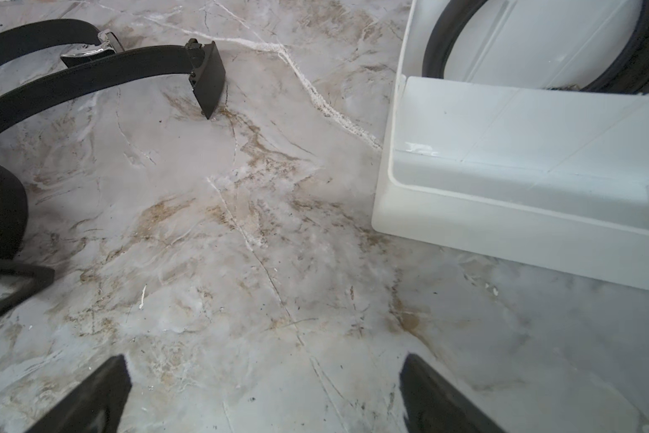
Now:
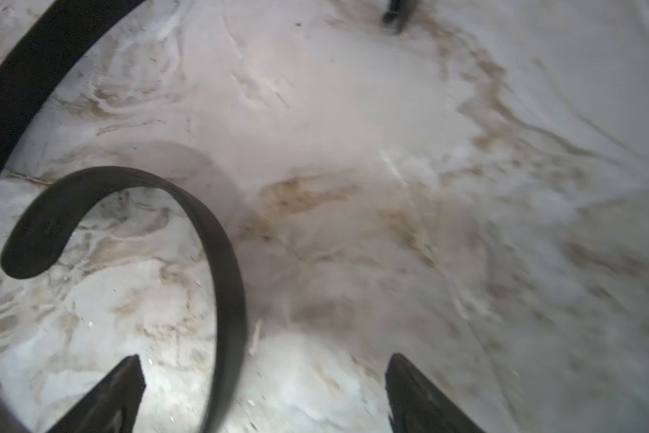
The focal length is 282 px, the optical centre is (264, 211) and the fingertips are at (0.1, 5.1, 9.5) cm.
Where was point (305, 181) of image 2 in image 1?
[167, 202]
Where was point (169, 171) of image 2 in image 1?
[86, 215]
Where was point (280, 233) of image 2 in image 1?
[154, 233]
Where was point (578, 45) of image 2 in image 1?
[288, 112]
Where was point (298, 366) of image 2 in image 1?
[168, 305]
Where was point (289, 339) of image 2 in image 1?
[162, 291]
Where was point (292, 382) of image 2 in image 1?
[165, 316]
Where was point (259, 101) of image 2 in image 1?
[140, 164]
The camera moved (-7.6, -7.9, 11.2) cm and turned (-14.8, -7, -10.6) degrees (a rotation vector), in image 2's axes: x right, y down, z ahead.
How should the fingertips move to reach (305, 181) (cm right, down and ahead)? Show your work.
Match in image 1: (167, 202)
Lens distortion: small
Without the rotation = (167, 202) rotated by (14.8, 7, 10.6) degrees = (210, 114)
Disparity in x = 210 - 305 = -95 px
Pixels from centre = 210 - 264 = -54 px
Depth = (focal length * move right - pixels from centre * move ahead) / disparity = (282 * (-7.6) - (-54) * 11.2) / (-95) = (-2143.2 - (-604.8)) / (-95) = -1538.4 / (-95) = 16.2 cm
Right of the camera = (x - centre x) * depth / focal length = (305 - 264) * 16.2 / 282 = 2.4 cm
Down from the camera = (y - centre y) * depth / focal length = (181 - 211) * 16.2 / 282 = -1.7 cm
Offset = (right, down, depth) - fingertips = (2.4, -1.7, 16.2) - (0.1, 5.1, 9.5) = (2.3, -6.8, 6.7) cm
Would closing now pinch that exact spot? no
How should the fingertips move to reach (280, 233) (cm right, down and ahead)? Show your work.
Match in image 1: (154, 233)
Lens distortion: small
Without the rotation = (154, 233) rotated by (14.8, 7, 10.6) degrees = (195, 143)
Disparity in y = 143 - 233 = -90 px
Pixels from centre = 143 - 211 = -68 px
Depth = (focal length * move down - pixels from centre * move ahead) / disparity = (282 * (-7.9) - (-68) * 11.2) / (-90) = (-2227.8 - (-761.6)) / (-90) = -1466.2 / (-90) = 16.3 cm
Right of the camera = (x - centre x) * depth / focal length = (280 - 264) * 16.3 / 282 = 0.9 cm
Down from the camera = (y - centre y) * depth / focal length = (233 - 211) * 16.3 / 282 = 1.3 cm
Offset = (right, down, depth) - fingertips = (0.9, 1.3, 16.3) - (0.1, 5.1, 9.5) = (0.8, -3.8, 6.8) cm
Would closing now pinch that exact spot? no
